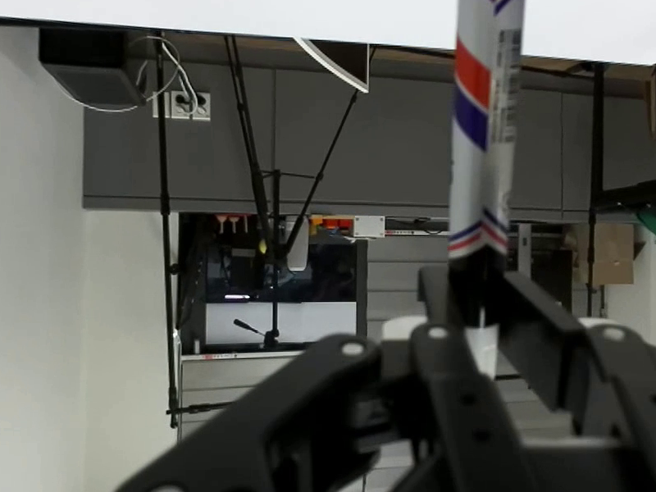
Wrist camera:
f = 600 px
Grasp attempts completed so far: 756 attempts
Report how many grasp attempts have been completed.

756 grasp attempts have been completed so far.

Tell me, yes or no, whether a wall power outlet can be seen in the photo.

Yes, it can.

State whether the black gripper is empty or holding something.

The gripper is holding something.

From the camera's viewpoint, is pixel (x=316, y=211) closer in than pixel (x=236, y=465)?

no

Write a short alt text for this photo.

Upside-down room view with black gripper and striped object

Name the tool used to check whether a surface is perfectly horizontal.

A spirit level

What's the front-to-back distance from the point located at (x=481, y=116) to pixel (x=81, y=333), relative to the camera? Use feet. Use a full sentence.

Behind the point located at (x=481, y=116), at a greater camera distance, sits pixel (x=81, y=333), by 8.1 ft.

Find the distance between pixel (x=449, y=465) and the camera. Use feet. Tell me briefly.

In camera coordinates, pixel (x=449, y=465) has a depth of 0.3 ft.

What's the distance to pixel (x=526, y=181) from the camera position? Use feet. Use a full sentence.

The estimated depth of pixel (x=526, y=181) from the camera is 9.3 ft.

